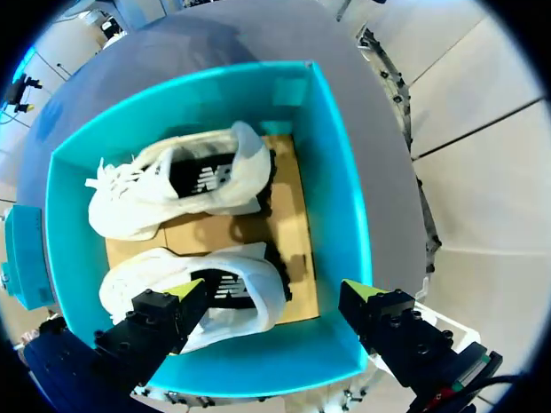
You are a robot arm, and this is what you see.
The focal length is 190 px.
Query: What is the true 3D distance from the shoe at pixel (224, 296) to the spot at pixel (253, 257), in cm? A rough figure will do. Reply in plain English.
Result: Around 6 cm, point to point.
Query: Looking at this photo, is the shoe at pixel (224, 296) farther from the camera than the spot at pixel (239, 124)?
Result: yes
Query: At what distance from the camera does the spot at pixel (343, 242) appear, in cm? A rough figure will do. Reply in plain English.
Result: I'd say 15 cm.
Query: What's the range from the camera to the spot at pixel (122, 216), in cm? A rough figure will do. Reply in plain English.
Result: That's 16 cm.
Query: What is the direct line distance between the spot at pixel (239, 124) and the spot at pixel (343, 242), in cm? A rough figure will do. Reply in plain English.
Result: They're about 13 cm apart.
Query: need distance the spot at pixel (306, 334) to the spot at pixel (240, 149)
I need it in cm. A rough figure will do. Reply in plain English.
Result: Roughly 23 cm in a straight line.
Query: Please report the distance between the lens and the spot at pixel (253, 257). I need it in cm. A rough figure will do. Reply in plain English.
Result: About 21 cm.
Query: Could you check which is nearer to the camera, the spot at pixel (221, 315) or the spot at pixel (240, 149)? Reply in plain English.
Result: Closer: the spot at pixel (240, 149)
